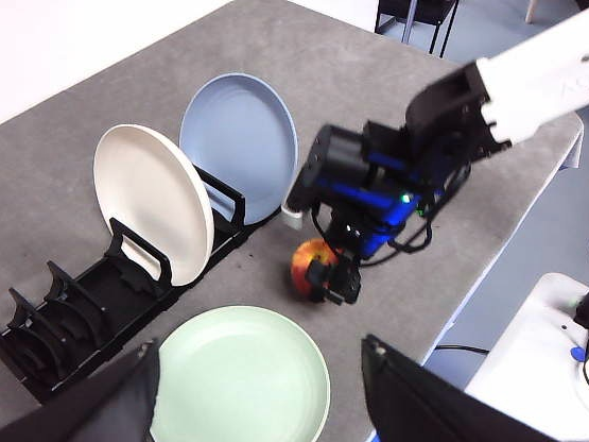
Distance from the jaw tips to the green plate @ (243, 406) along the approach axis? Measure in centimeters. About 32.5 centimeters along the axis.
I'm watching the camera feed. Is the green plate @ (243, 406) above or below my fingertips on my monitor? In the shot, the green plate @ (243, 406) is below the fingertips.
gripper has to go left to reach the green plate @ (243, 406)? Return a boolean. True
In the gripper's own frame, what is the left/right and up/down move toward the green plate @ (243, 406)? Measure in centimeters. Move the gripper 2.0 centimeters to the left and 26.9 centimeters down.
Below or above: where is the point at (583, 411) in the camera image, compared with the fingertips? The point at (583, 411) appears below the fingertips in the camera image.
